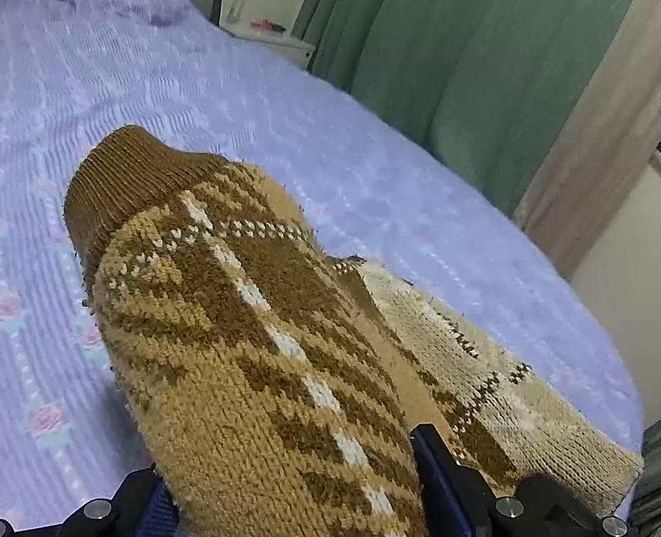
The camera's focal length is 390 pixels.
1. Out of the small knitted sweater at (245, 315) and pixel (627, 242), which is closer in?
The small knitted sweater at (245, 315).
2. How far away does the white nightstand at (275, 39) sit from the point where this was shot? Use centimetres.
176.2 centimetres.
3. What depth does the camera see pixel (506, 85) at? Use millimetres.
1202 millimetres.
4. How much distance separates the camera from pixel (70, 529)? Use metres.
0.051 metres.
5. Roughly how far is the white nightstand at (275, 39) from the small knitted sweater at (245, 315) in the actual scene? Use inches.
82.2 inches.
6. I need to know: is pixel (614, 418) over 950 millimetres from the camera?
No.
